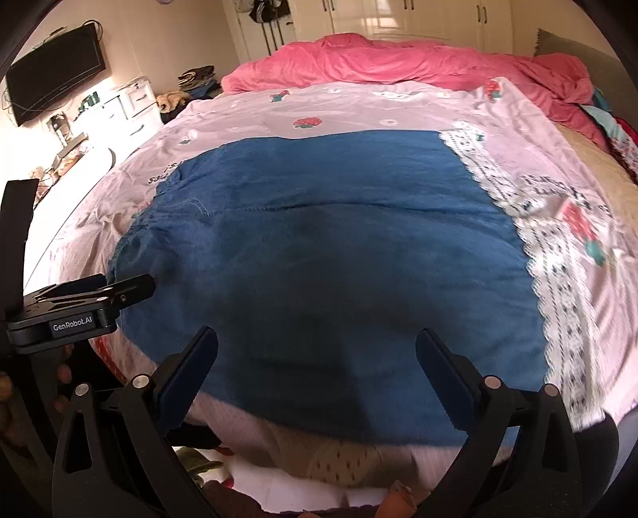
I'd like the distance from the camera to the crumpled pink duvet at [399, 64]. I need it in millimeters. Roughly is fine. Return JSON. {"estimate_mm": 555}
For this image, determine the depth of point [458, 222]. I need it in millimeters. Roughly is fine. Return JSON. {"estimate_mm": 187}
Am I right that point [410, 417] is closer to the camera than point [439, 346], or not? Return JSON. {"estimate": false}
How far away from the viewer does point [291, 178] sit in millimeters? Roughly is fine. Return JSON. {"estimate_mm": 250}
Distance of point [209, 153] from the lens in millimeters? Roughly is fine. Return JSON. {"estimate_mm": 328}
